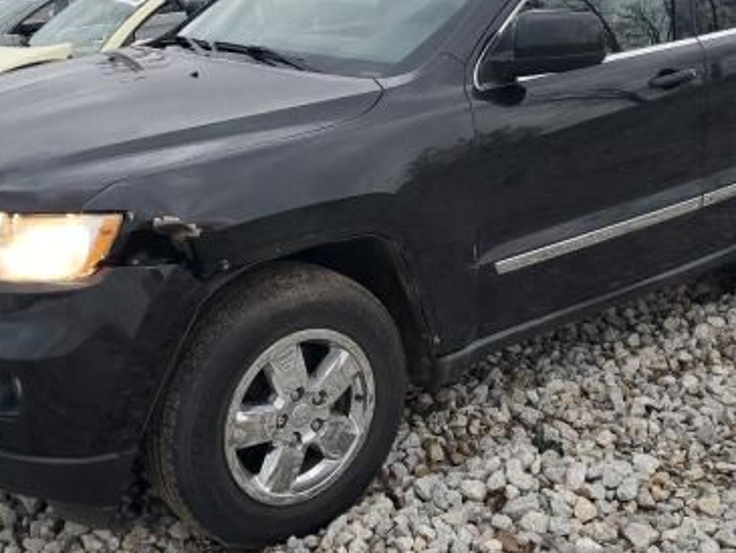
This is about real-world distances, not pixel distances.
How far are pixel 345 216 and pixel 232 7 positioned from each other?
160cm

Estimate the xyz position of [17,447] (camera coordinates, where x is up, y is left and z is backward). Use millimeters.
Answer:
(-417, 863, -2518)

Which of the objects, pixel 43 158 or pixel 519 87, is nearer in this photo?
pixel 43 158

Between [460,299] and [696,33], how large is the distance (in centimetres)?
151

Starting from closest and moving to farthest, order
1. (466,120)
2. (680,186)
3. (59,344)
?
1. (59,344)
2. (466,120)
3. (680,186)

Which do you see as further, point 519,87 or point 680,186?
point 680,186

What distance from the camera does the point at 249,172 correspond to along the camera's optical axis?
260 centimetres

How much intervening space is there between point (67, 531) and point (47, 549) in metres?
0.09

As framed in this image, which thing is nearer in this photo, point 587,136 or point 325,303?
point 325,303

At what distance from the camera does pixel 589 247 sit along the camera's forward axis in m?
3.42

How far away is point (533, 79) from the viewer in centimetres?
319

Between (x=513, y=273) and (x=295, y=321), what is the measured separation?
84 cm

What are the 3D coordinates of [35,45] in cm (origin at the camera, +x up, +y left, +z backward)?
(199, 286, -857)

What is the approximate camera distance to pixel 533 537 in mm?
3012

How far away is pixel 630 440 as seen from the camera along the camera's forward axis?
3531 mm

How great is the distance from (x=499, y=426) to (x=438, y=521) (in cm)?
62

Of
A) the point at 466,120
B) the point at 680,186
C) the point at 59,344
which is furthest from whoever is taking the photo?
the point at 680,186

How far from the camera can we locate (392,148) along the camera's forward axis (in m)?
2.84

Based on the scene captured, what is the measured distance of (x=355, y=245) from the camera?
2.91 meters

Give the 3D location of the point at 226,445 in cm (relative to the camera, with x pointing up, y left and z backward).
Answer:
(-44, 37, -270)

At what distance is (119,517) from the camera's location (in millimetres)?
3078

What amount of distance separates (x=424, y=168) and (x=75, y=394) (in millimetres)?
1142

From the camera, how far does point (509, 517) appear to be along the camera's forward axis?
311cm
